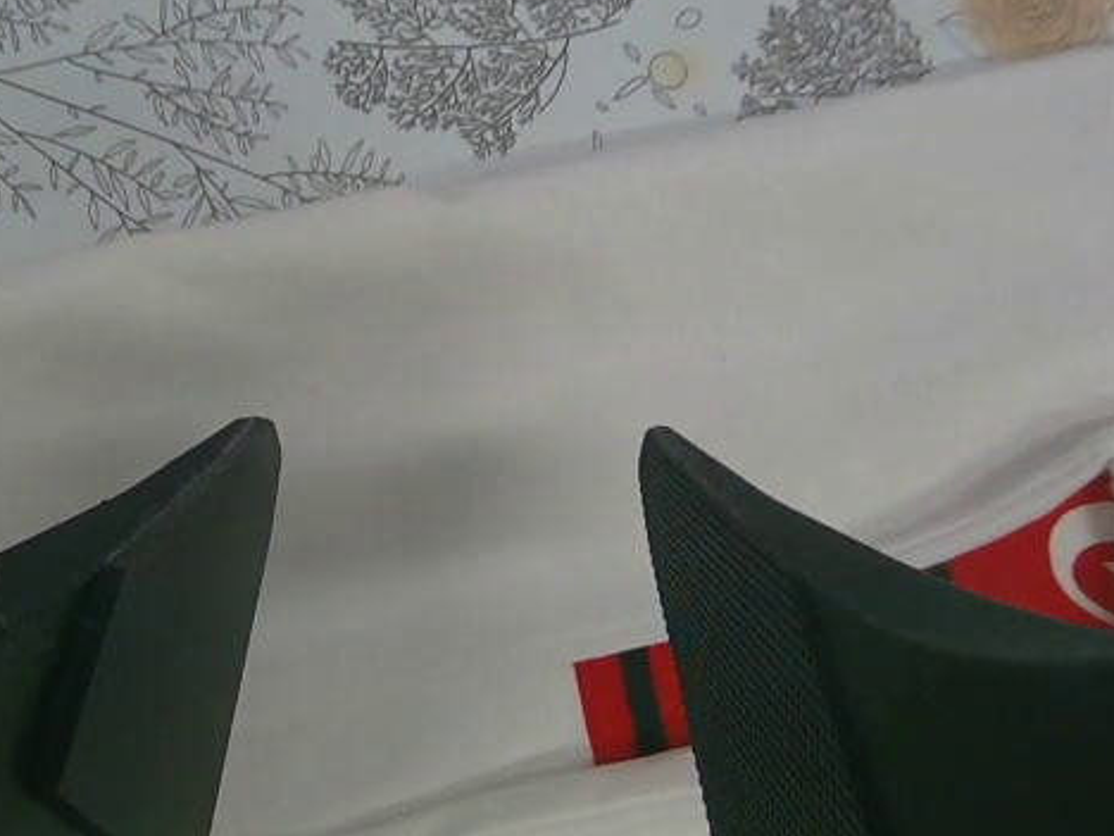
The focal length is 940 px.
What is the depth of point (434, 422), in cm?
21.0
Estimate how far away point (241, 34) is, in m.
0.209
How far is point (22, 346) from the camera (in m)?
0.201
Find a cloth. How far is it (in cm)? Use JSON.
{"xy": [924, 301], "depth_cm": 21.7}
